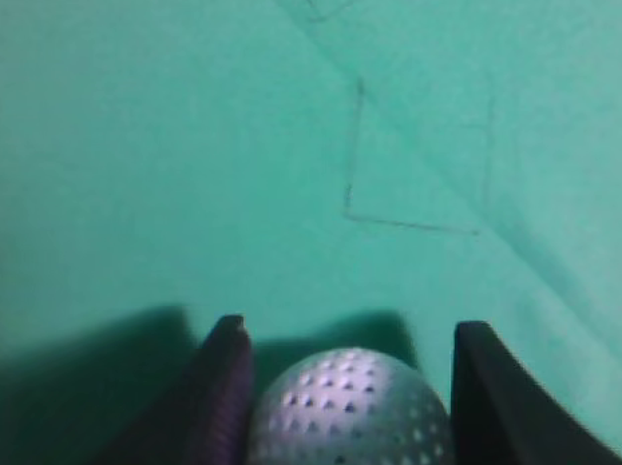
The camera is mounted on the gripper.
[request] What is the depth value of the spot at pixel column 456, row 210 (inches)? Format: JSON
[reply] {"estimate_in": 5.7}
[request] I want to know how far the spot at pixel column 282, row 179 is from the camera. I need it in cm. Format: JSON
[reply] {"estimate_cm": 14.7}
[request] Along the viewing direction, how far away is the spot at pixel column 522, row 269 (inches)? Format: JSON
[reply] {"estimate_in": 5.7}
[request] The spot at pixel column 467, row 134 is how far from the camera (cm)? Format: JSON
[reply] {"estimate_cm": 14.3}
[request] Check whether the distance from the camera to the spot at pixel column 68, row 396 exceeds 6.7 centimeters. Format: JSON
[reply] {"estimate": true}
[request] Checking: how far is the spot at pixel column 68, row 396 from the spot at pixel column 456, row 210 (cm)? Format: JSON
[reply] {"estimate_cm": 9.4}
